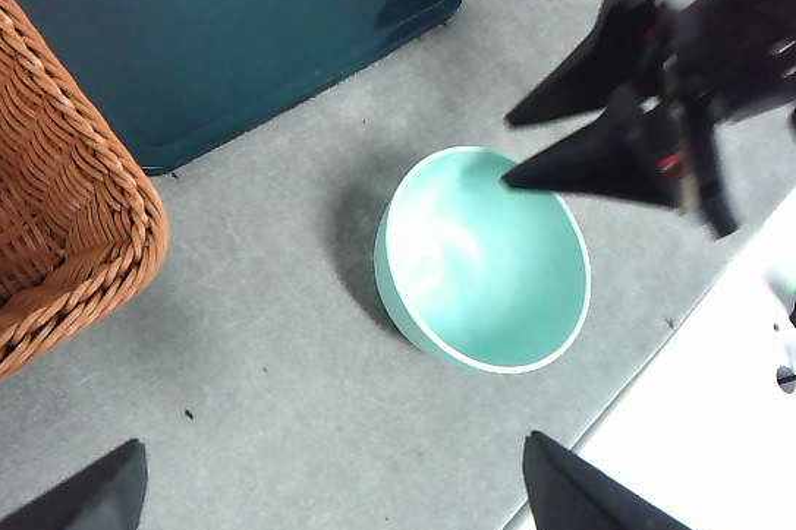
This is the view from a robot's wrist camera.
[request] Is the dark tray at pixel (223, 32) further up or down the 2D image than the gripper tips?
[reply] Up
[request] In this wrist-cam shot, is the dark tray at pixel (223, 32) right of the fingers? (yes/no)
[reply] No
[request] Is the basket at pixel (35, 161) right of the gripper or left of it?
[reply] Left
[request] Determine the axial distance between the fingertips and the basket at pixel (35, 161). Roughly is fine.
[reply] 18 cm
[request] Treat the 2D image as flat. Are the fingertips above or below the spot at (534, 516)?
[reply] Above
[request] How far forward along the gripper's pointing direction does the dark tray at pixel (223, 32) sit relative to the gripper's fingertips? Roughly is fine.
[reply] 29 cm
